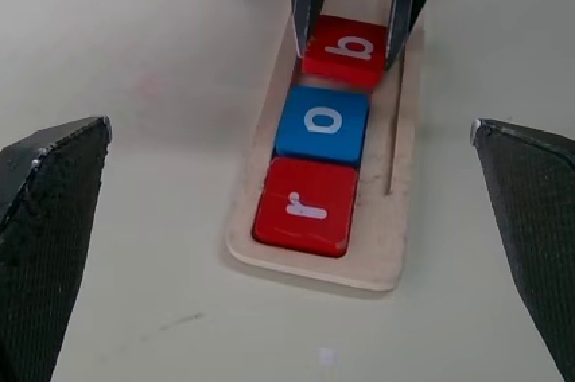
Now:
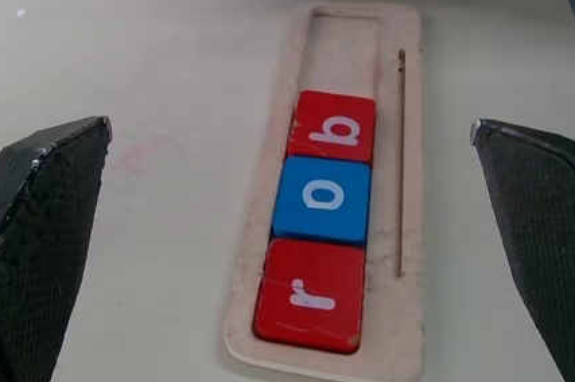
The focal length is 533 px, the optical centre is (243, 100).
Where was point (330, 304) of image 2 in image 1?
[322, 214]
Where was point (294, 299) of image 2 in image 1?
[290, 209]
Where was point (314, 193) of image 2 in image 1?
[315, 118]
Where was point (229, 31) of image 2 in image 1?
out of view
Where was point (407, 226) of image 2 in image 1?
[399, 152]
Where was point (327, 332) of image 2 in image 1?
[318, 238]
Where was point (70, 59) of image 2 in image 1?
out of view
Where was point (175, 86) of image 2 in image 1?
[191, 21]
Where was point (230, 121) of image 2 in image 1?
[241, 54]
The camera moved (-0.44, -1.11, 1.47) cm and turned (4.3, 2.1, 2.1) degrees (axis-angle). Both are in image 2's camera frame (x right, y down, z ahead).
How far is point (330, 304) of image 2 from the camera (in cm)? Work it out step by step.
Match in image 1: (322, 214)
Lens distortion: small
With the camera's turn undone = (322, 214) rotated by (-4.3, -2.1, -2.1) degrees = (308, 253)
Parallax in y = 253 - 304 = -51 px
Pixels from centre = 253 - 100 = 153 px
Depth = (focal length × move down - pixels from centre × move ahead) / parallax = (533 × (-1.11) - 153 × 1.47) / (-51) = (-591.63 - 224.91) / (-51) = -816.54 / (-51) = 16.0 cm
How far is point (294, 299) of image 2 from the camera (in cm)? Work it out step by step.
Match in image 1: (290, 209)
Lens distortion: small
With the camera's turn undone = (290, 209) rotated by (-4.3, -2.1, -2.1) degrees = (276, 250)
Parallax in y = 250 - 299 = -49 px
Pixels from centre = 250 - 100 = 150 px
Depth = (focal length × move down - pixels from centre × move ahead) / parallax = (533 × (-1.11) - 150 × 1.47) / (-49) = (-591.63 - 220.5) / (-49) = -812.13 / (-49) = 16.6 cm
